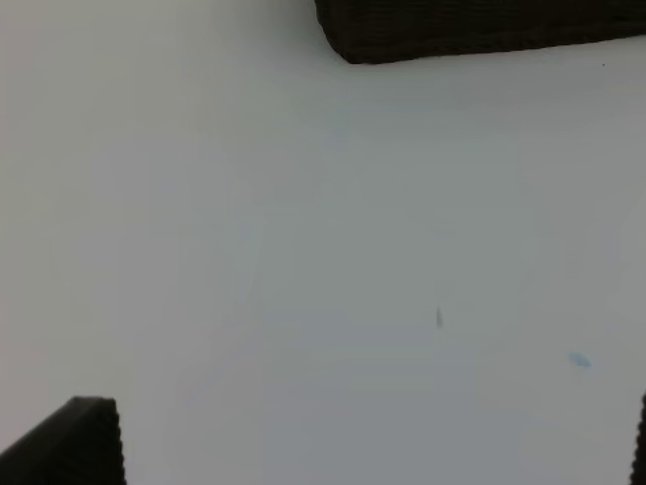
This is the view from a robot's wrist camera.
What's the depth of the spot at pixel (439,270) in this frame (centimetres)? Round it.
44 centimetres.
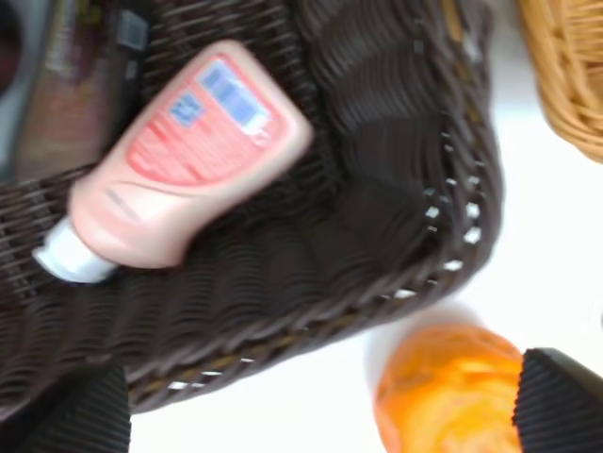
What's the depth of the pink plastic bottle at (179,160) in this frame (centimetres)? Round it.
21 centimetres.
